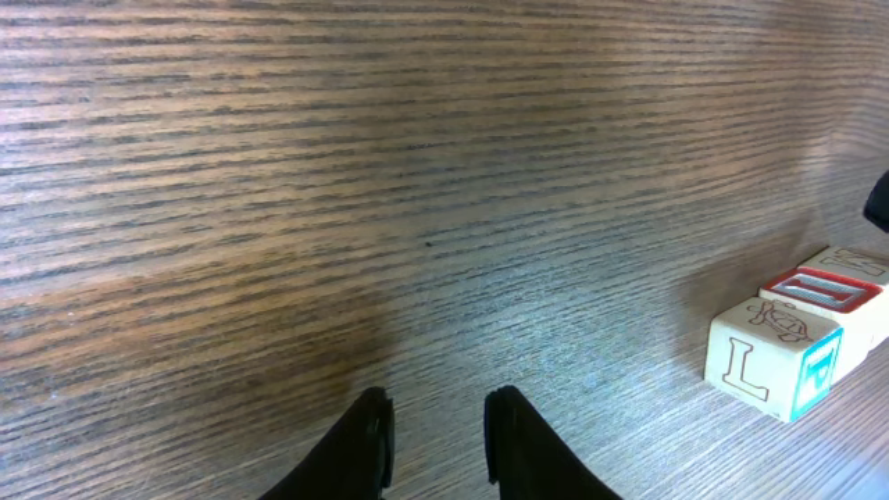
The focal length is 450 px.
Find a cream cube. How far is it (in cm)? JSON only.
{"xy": [773, 347], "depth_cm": 15.3}
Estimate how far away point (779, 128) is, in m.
0.161
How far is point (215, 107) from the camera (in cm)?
7.5
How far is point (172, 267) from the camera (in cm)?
7.8
